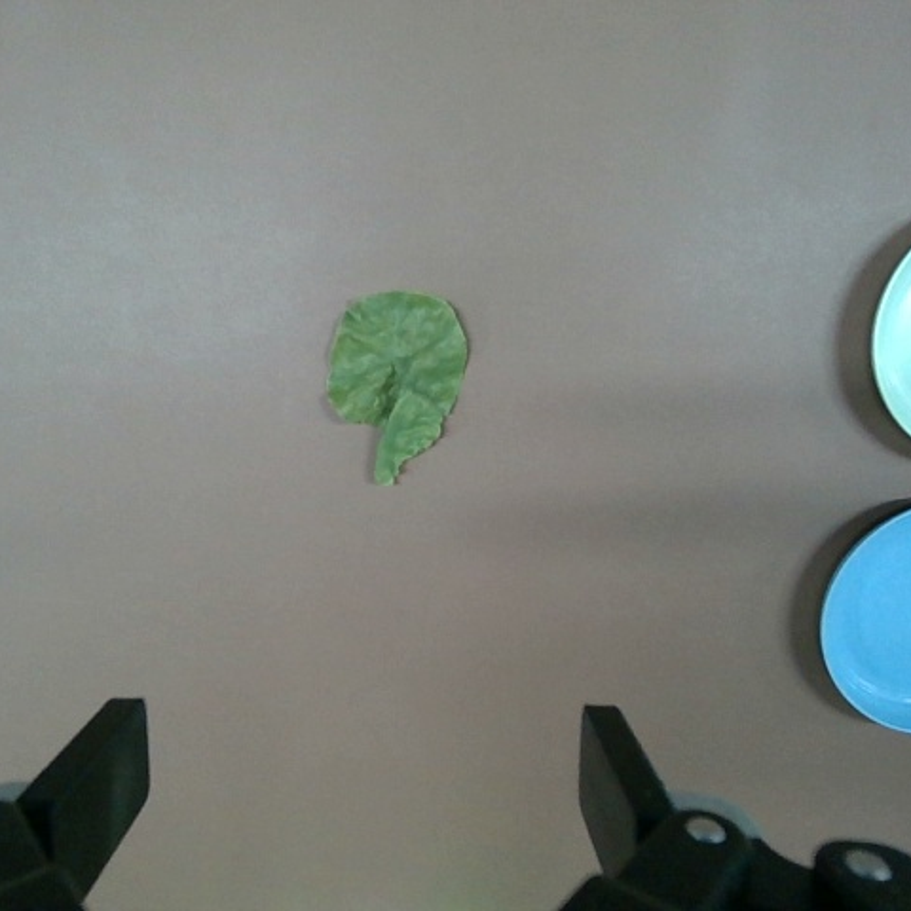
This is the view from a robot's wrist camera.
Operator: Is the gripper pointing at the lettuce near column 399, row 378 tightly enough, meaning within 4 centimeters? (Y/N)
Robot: N
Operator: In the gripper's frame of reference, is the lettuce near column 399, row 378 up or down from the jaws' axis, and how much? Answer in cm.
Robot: up 9.2
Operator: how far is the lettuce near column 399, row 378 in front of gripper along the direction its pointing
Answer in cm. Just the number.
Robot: 41.1
